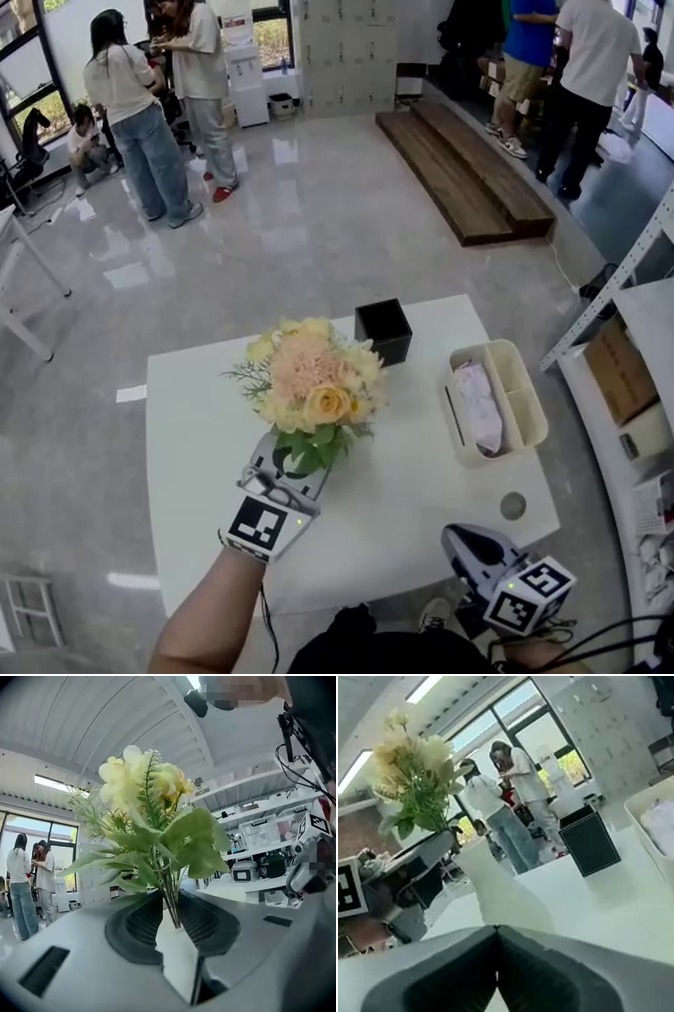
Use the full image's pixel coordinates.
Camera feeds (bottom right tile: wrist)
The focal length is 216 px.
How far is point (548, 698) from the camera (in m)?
3.098
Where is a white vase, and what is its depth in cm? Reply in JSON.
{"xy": [498, 891], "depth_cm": 29.7}
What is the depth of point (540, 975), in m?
0.069
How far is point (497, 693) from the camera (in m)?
3.467
